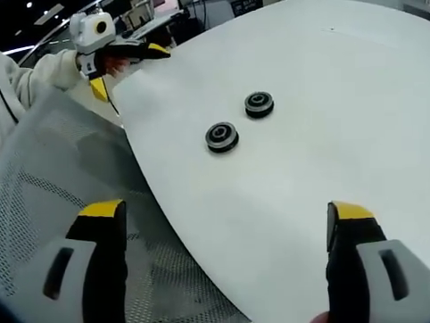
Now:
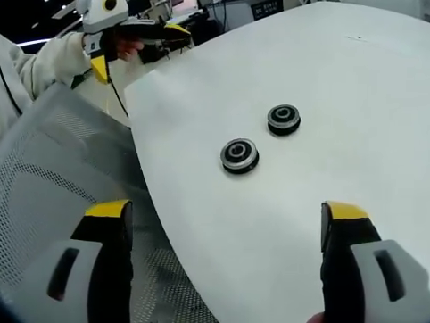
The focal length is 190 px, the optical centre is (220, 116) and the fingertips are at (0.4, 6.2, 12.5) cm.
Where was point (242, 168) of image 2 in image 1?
[224, 147]
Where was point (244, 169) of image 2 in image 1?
[226, 148]
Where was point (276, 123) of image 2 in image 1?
[252, 108]
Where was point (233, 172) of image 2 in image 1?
[215, 151]
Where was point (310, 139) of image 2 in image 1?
[285, 122]
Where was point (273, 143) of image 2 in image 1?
[250, 125]
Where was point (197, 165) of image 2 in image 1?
[185, 148]
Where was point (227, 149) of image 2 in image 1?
[211, 131]
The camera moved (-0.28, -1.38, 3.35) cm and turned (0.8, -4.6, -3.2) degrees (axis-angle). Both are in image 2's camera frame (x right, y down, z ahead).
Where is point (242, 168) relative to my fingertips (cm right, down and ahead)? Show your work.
Same point in image 1: (224, 147)
Lens distortion: small
Corrected for the turn = (224, 147) rotated by (-0.8, 4.6, 3.2) degrees = (238, 150)
Parallax in y = 150 - 168 = -18 px
Pixels from centre = 150 - 116 = 34 px
Depth = (focal length * move down - pixels from centre * move ahead) / parallax = (190 * (-1.38) - 34 * 3.35) / (-18) = (-262.2 - 113.9) / (-18) = -376.1 / (-18) = 20.9 cm
Right of the camera ~ 2.5 cm
Down from the camera ~ 6.0 cm
From the fingertips = (right, down, depth) - fingertips = (2.5, 6.0, 20.9) - (0.4, 6.2, 12.5) = (2.1, -0.2, 8.4) cm
Is that point where the fingertips would close? no
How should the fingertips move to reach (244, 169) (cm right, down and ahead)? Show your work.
Same point in image 1: (226, 148)
Lens distortion: too large to triangulate
Estimated depth ~ 20.1 cm
Right of the camera ~ 2.7 cm
Down from the camera ~ 5.9 cm
From the fingertips = (right, down, depth) - fingertips = (2.7, 5.9, 20.1) - (0.4, 6.2, 12.5) = (2.3, -0.3, 7.6) cm
Is that point where the fingertips would close? no
